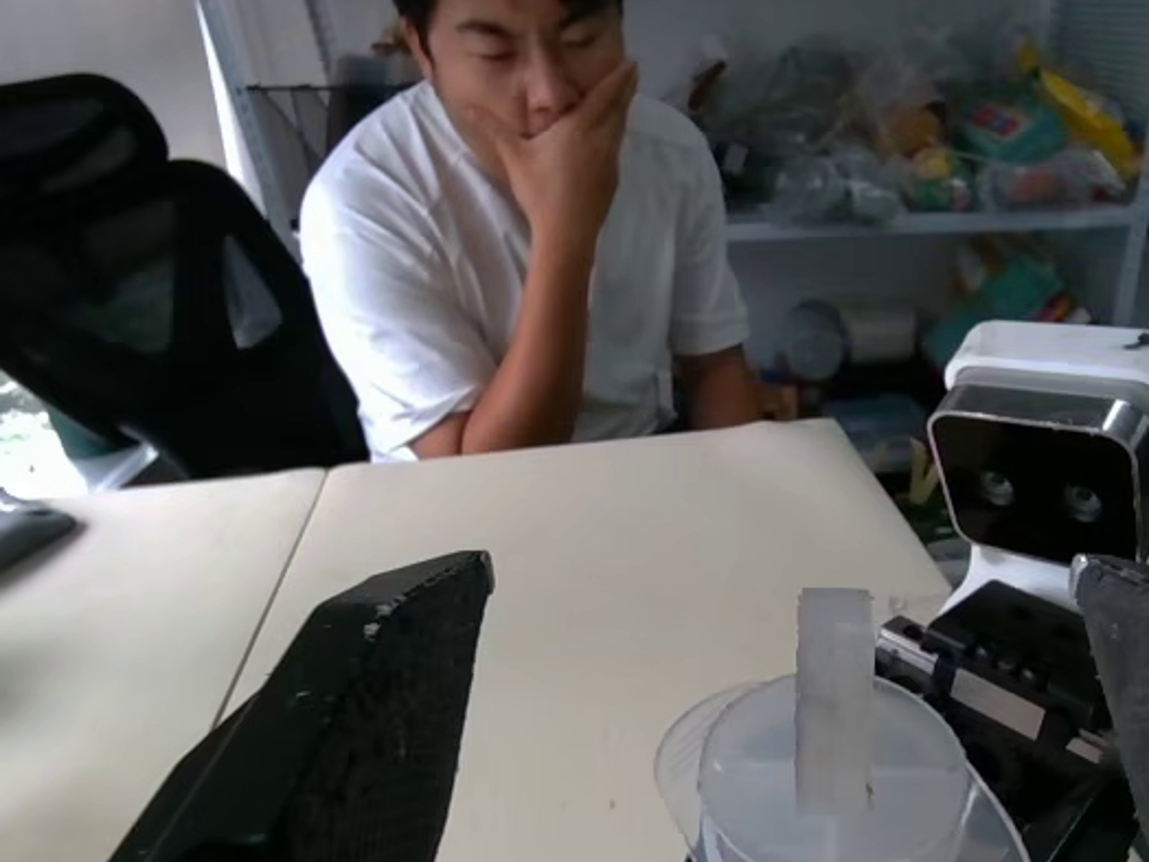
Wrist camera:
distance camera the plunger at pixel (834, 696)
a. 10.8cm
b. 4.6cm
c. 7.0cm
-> a
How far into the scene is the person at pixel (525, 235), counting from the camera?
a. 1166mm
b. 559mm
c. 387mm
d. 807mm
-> d
